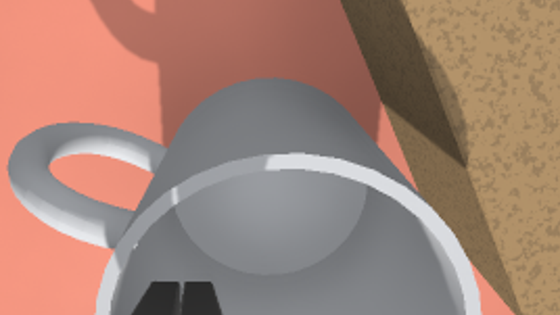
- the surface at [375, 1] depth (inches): 6.3
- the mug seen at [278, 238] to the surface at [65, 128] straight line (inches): 3.8
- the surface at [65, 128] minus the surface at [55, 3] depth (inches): -1.5
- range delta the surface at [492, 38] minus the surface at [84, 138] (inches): -2.0
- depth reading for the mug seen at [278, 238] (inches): 9.3
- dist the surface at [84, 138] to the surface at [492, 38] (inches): 4.6
